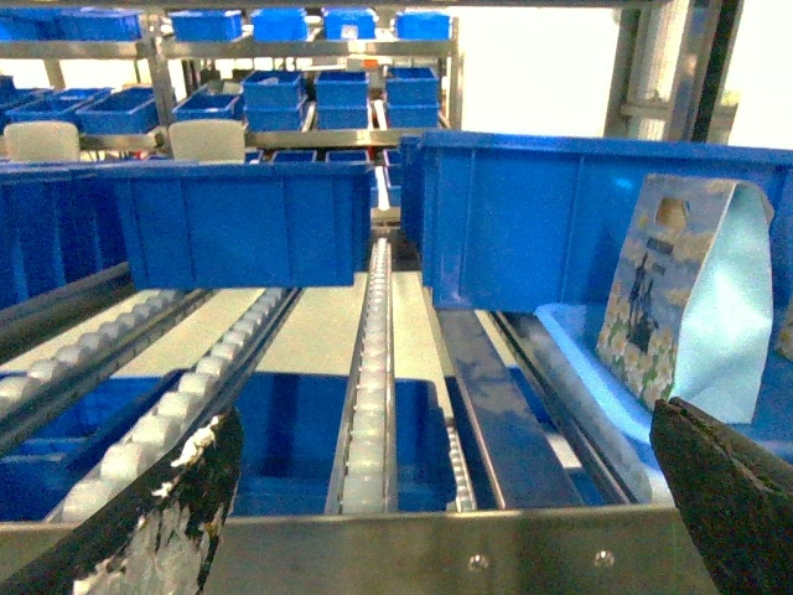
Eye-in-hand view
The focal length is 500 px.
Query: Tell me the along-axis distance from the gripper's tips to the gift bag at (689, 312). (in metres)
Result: 0.179
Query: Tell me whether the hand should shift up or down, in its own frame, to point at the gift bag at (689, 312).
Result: down
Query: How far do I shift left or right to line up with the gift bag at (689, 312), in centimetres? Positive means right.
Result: +16.0
